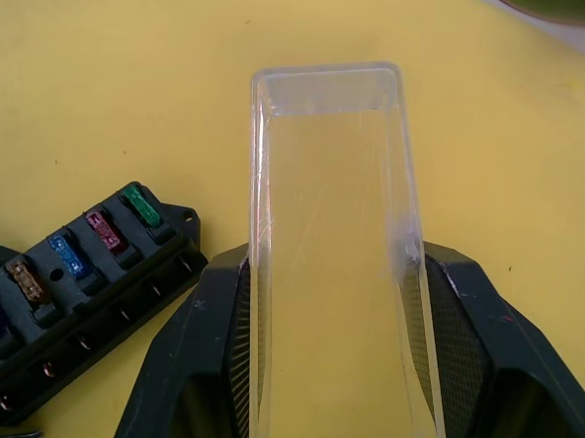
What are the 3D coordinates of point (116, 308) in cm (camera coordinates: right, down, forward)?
(-6.6, 3.3, 14.4)

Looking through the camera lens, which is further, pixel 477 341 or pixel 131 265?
pixel 131 265

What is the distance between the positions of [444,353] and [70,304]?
0.404 ft

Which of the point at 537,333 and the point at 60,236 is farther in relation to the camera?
the point at 60,236

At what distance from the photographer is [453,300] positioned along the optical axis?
0.224 feet

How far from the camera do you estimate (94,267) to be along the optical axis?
5.51 inches

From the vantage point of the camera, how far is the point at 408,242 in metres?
0.092

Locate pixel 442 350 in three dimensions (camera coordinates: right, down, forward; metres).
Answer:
(0.028, 0.025, 0.073)

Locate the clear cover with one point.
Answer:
[333,251]

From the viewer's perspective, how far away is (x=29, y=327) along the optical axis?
0.130 metres

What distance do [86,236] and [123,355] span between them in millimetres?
50

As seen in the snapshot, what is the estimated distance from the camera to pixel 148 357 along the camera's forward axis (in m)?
0.061

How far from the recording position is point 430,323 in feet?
0.257

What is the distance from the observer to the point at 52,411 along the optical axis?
145mm

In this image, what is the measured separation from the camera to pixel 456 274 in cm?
7.3

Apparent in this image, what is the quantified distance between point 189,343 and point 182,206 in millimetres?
115
